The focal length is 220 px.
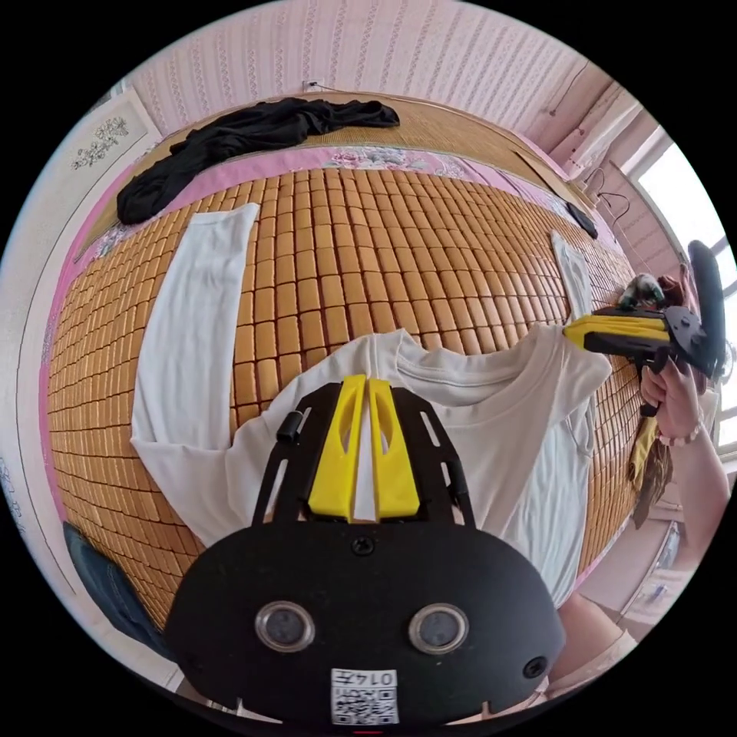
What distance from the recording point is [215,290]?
0.205 m

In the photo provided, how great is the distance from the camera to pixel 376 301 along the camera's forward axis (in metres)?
0.236

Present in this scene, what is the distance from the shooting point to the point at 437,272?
0.858 ft

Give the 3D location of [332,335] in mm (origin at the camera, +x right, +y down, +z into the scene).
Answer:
(-40, -43, 220)

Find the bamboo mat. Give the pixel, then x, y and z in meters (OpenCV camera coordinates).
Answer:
(385, 253), at (0.018, -0.158, 0.251)

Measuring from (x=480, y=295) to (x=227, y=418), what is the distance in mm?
339

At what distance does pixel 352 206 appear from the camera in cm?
26.2

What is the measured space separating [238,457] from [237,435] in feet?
0.066

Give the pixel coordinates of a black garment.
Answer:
[253,134]

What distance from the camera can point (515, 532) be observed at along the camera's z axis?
203mm

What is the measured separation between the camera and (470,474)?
20.8 centimetres

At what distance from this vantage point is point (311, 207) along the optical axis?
0.250m

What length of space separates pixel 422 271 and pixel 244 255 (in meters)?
0.229

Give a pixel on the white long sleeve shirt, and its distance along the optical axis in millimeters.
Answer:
[491, 431], 222 millimeters

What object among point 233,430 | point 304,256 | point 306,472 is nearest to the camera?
point 306,472

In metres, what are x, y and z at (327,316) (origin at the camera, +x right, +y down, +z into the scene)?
(-0.046, -0.064, 0.223)

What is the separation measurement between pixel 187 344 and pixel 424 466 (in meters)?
0.262

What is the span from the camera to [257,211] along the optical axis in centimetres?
23.1

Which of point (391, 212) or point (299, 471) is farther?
point (391, 212)

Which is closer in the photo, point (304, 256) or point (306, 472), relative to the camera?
point (306, 472)
